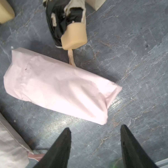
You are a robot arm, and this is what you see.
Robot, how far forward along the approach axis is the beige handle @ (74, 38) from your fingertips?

7.6 cm.

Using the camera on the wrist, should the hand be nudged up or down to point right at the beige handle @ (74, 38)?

Up.

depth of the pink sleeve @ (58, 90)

16.4 cm.

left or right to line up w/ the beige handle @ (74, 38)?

Left.

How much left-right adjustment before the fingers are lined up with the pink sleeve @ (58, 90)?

Left: 6.4 cm.

